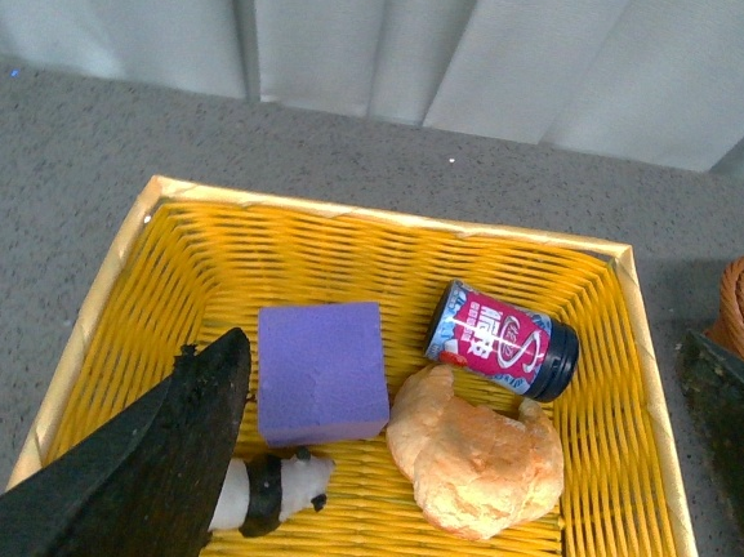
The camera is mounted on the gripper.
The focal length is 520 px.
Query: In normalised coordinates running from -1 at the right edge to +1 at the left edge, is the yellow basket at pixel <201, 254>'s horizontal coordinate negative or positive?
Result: positive
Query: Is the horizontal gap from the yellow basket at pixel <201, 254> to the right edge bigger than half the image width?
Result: yes
